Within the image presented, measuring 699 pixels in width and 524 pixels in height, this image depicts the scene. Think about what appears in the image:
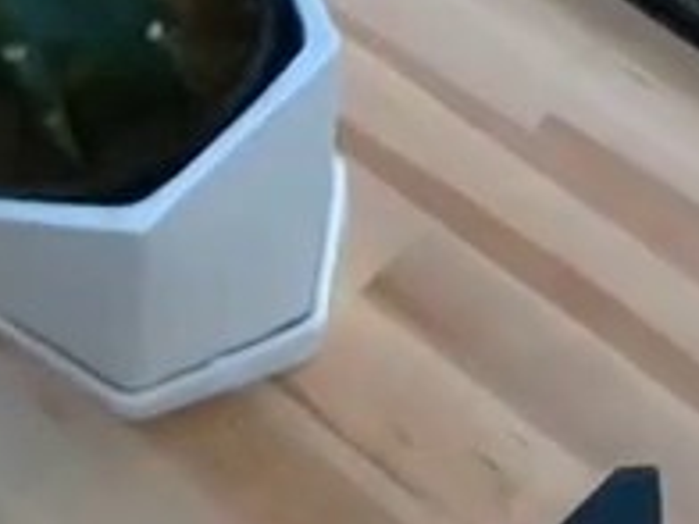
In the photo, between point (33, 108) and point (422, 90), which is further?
point (422, 90)

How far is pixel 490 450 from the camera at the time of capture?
0.419 meters

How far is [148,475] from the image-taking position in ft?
1.396

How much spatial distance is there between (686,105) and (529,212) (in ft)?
0.292

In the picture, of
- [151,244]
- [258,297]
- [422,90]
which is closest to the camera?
[151,244]

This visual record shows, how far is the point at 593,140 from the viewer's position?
0.482 metres

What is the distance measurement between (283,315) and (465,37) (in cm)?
16.7

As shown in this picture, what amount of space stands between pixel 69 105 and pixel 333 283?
147mm

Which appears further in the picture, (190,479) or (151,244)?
(190,479)

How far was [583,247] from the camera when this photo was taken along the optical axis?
457 mm

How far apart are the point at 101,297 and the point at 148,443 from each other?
0.334 feet

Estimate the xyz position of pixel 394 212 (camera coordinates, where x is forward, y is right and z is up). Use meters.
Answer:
(0.470, 0.019, 0.020)

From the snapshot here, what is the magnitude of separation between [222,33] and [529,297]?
0.161m

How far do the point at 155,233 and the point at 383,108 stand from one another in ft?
0.657

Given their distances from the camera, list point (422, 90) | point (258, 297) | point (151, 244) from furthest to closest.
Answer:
point (422, 90)
point (258, 297)
point (151, 244)

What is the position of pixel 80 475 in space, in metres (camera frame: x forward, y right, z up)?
(0.428, -0.089, -0.074)

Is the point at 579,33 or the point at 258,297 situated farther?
the point at 579,33

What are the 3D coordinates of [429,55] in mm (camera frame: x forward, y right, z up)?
(507, 36, 88)

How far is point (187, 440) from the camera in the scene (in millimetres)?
431

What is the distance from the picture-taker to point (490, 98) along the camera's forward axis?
49.5 cm

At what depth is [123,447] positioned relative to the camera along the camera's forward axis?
0.432 meters

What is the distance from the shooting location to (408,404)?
431mm

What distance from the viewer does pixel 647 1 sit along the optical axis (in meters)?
0.509
